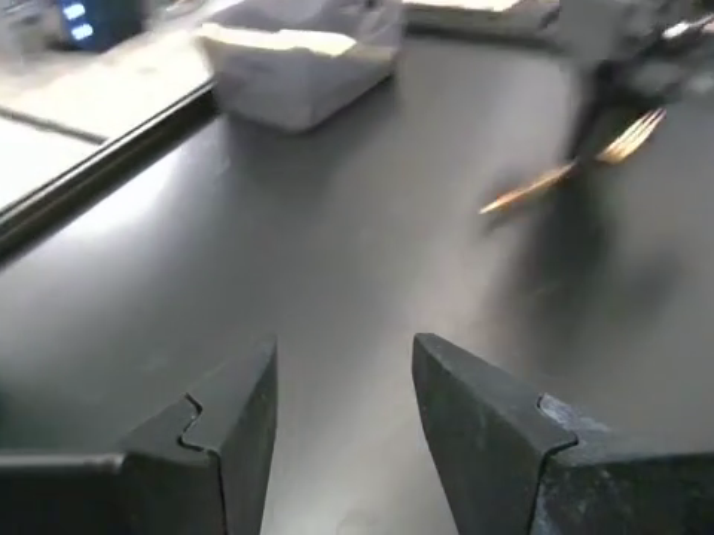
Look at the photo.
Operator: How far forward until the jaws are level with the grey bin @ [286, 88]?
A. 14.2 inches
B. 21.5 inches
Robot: A. 14.2 inches
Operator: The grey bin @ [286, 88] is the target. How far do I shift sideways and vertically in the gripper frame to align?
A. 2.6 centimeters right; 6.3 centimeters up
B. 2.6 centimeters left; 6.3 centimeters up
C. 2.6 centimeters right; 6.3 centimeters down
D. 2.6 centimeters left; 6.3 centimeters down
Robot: B. 2.6 centimeters left; 6.3 centimeters up
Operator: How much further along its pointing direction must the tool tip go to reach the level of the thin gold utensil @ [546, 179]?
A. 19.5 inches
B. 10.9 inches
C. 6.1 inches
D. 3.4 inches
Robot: B. 10.9 inches
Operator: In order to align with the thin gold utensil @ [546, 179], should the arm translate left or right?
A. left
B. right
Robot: B. right
